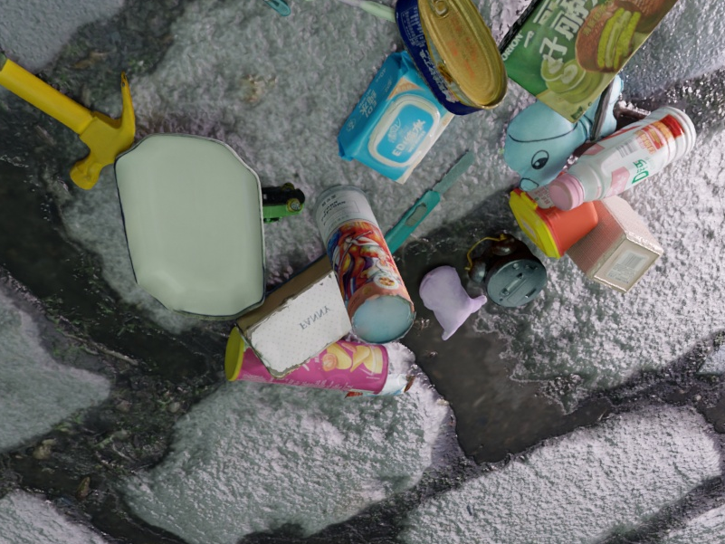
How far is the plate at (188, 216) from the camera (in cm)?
93.6
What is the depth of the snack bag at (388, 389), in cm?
119.7
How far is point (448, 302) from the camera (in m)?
1.099
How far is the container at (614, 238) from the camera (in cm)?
107.1
